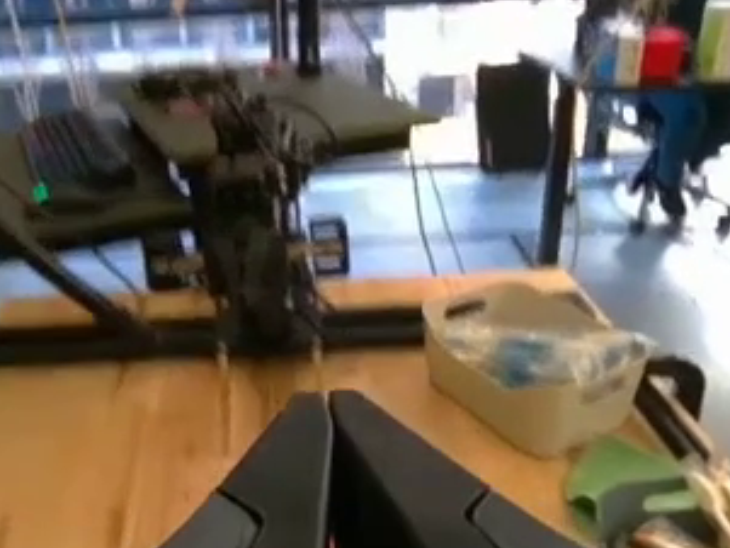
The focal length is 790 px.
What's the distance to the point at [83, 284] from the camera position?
About 84.3 cm

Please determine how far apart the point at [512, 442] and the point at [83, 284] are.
About 48.0 cm

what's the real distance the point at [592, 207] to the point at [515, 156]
About 42.4 cm

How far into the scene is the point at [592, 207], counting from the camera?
About 380.2 cm

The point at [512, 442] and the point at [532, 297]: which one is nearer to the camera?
The point at [512, 442]

